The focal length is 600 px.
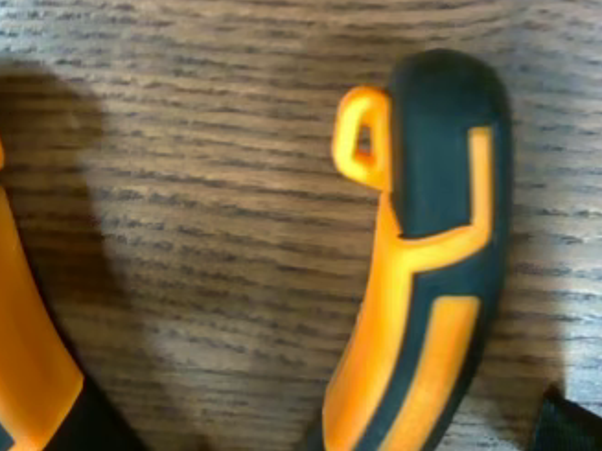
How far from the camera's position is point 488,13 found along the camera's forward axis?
0.075 metres

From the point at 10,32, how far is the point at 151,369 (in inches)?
2.25

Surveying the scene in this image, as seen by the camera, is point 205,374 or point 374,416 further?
point 205,374

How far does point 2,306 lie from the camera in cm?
7.7

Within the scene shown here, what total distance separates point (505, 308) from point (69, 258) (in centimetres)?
6.7

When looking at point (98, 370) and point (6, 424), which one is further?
point (98, 370)

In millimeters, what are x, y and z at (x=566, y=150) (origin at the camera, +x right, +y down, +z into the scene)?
(35, -10, 83)

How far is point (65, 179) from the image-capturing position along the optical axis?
86 mm

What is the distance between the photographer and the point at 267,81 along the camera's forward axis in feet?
0.260

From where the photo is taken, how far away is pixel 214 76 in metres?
0.079

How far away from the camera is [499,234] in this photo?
6.7 centimetres

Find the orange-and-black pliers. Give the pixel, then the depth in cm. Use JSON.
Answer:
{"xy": [415, 282], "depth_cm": 6.9}

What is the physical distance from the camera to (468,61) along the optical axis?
0.213 ft

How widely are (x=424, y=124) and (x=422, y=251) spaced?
0.046ft

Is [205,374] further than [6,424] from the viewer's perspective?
Yes

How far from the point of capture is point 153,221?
88 millimetres

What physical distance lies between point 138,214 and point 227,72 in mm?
25

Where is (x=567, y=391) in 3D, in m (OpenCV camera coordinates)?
(0.042, 0.026, 0.099)
